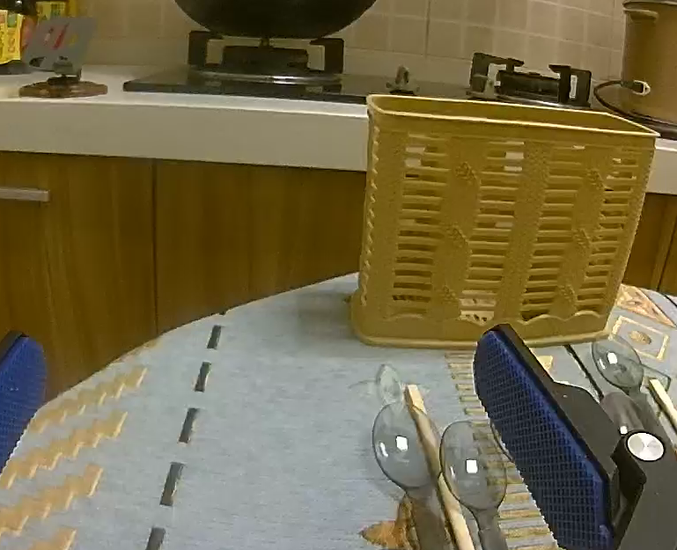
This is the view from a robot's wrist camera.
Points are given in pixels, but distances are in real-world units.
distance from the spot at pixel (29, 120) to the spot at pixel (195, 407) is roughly 0.338 metres
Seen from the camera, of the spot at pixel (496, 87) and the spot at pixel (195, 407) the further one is the spot at pixel (496, 87).
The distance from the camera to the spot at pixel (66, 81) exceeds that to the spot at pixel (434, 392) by 0.165 metres.
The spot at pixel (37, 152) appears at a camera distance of 0.449 metres.
